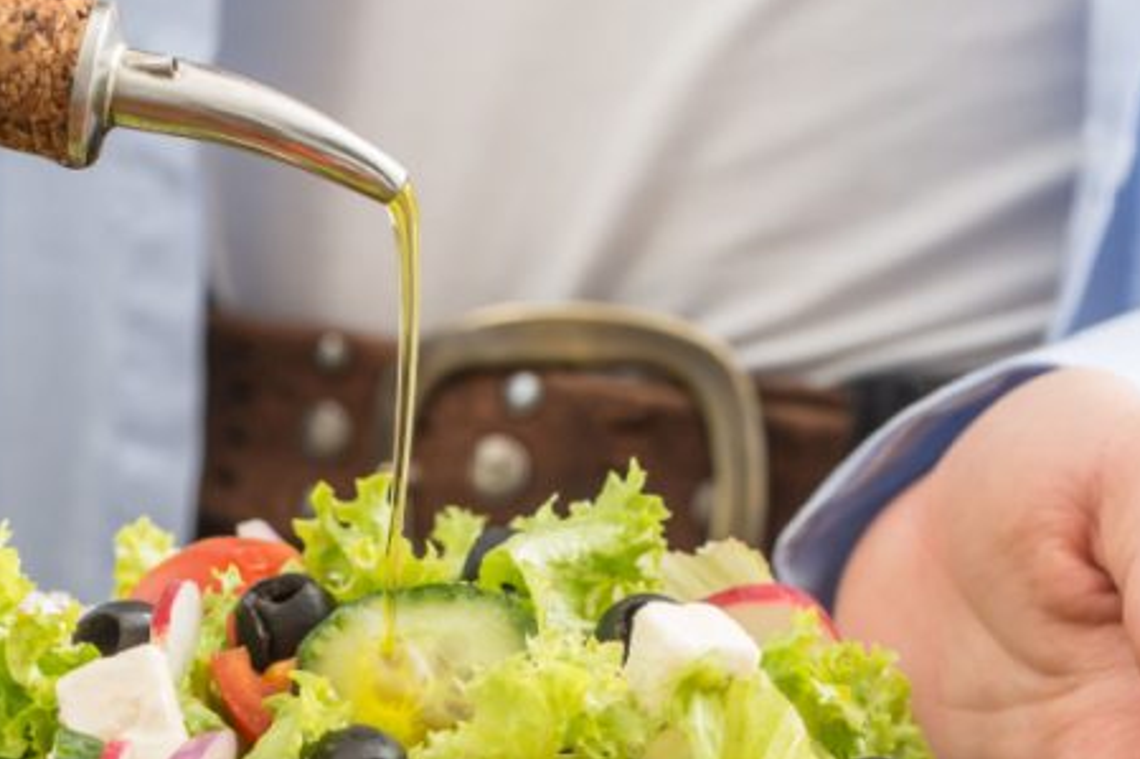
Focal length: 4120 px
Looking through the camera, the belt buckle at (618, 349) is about 0.89 m away.
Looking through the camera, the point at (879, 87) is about 0.91 m away.
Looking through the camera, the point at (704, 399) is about 0.88 m away.
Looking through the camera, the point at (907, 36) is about 0.90 m away.
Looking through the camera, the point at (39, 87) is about 0.60 m away.
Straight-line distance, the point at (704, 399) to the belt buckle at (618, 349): 0.02 m.
